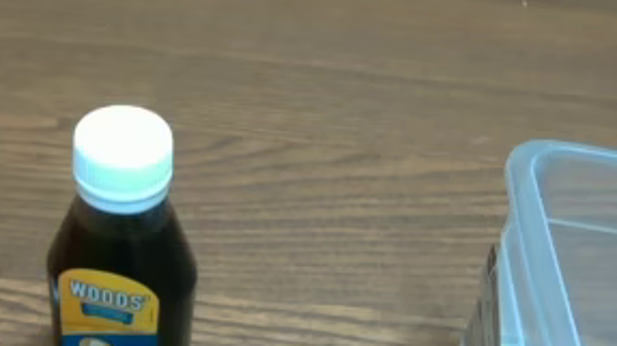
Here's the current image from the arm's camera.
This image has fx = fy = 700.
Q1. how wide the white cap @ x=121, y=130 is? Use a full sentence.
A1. To fit around the white cap @ x=121, y=130, the fingers should spread 2.8 cm.

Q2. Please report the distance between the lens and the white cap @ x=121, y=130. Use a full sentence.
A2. The camera sees the white cap @ x=121, y=130 at a depth of 20.8 cm.

